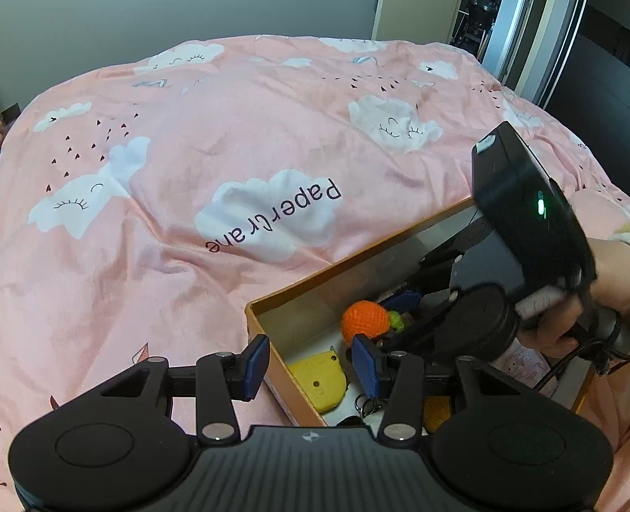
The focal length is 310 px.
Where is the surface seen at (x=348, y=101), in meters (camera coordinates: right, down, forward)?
(0.058, -0.265, 0.481)

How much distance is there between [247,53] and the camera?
729 millimetres

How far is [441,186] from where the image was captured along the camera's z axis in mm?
413

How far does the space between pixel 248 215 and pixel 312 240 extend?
0.08 meters

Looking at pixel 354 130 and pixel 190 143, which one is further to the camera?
pixel 354 130

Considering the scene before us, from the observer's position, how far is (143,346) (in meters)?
0.24

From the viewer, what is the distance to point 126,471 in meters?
0.04

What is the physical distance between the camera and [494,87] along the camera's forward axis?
0.82 m

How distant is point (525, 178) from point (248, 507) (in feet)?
0.45

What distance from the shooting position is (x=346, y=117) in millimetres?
460

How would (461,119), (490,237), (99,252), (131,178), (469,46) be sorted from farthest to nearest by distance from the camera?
(469,46) > (461,119) > (131,178) > (99,252) > (490,237)

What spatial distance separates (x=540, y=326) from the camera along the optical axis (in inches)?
5.71

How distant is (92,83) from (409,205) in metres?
0.86

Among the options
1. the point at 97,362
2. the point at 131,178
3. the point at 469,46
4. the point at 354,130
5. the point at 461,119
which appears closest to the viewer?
the point at 97,362

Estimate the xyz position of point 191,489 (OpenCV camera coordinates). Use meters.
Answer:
(-0.022, 0.042, 0.040)

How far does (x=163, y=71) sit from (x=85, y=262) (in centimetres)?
63.3

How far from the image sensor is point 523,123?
2.176 ft

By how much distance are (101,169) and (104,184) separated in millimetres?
72

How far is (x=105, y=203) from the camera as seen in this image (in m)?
0.32

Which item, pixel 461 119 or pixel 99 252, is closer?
pixel 99 252

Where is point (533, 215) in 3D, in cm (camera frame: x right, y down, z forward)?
(9.3, -1.8, 10.7)

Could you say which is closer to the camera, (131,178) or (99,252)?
(99,252)

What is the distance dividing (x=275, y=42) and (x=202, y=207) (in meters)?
0.76
